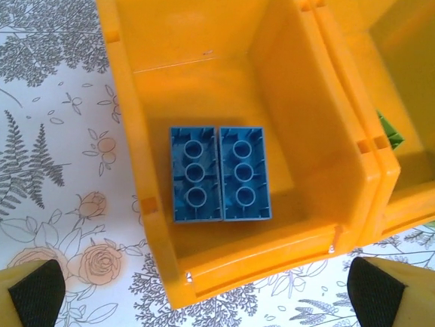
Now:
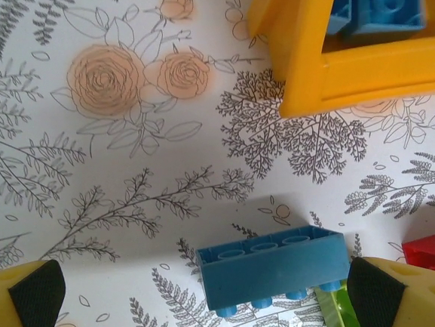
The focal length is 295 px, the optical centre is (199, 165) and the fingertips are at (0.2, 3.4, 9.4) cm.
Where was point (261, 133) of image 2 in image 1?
[167, 304]
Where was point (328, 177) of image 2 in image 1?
out of view
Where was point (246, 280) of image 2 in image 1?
out of view
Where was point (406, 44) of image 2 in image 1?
[253, 250]
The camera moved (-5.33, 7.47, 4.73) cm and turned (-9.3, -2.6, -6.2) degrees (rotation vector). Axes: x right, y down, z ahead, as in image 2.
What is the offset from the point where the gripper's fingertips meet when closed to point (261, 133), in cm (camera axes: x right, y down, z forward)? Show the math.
In image 1: (167, 304)
Lens distortion: small
Corrected for the turn = (167, 304) rotated by (9.3, 2.6, 6.2) degrees = (171, 246)
Shift in y = 246 - 133 = 113 px
Pixels from centre = 246 - 165 = 81 px
Depth = (focal length × move down - pixels from centre × move ahead) / shift = (295 × 7.47 - 81 × 4.73) / 113 = (2203.65 - 383.13) / 113 = 1820.52 / 113 = 16.1 cm
Right of the camera = (x - centre x) × depth / focal length = (261 - 199) × 16.1 / 295 = 3.4 cm
Down from the camera = (y - centre y) × depth / focal length = (133 - 165) × 16.1 / 295 = -1.7 cm
Offset = (right, down, depth) - fingertips = (3.4, -1.7, 16.1) - (0.2, 3.4, 9.4) = (3.2, -5.1, 6.7) cm
Would closing now pinch that exact spot? no
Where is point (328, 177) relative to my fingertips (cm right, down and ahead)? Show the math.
In image 1: out of view, so can't triangulate
Estimated depth ≈ 16.0 cm
Right of the camera = (x - centre x) × depth / focal length = (328 - 199) × 16.0 / 295 = 7.0 cm
Down from the camera = (y - centre y) × depth / focal length = (177 - 165) × 16.0 / 295 = 0.7 cm
Offset = (right, down, depth) - fingertips = (7.0, 0.7, 16.0) - (0.2, 3.4, 9.4) = (6.8, -2.7, 6.6) cm
Would closing now pinch that exact spot? no
